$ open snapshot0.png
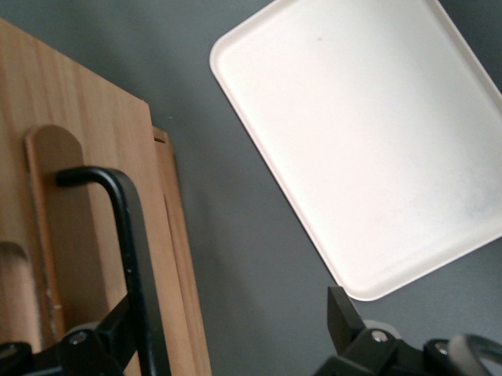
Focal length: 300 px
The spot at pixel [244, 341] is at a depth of 40.7 cm.
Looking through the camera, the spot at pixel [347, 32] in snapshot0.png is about 37.8 cm away.
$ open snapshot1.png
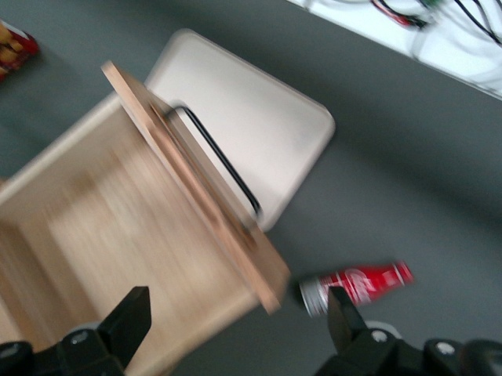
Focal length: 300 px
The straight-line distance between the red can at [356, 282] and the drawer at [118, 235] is 38.9 cm.
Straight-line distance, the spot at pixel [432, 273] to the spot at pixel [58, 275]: 59.2 cm.
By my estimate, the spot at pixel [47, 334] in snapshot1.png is 33.9 cm from the camera.
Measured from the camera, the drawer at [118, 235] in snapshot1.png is 37.3 cm away.
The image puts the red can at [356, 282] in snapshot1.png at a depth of 51.8 cm.
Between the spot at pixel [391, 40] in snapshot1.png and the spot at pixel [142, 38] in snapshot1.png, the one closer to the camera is the spot at pixel [391, 40] in snapshot1.png.
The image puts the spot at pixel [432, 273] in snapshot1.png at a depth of 53.9 cm.
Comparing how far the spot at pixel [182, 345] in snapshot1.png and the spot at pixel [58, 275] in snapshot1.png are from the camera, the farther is the spot at pixel [58, 275] in snapshot1.png.
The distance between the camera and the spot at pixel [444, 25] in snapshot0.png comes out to 35.9 cm.
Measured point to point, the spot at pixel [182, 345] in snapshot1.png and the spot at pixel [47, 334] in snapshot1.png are 15.6 cm apart.
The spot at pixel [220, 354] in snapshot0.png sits 41.3 cm from the camera.
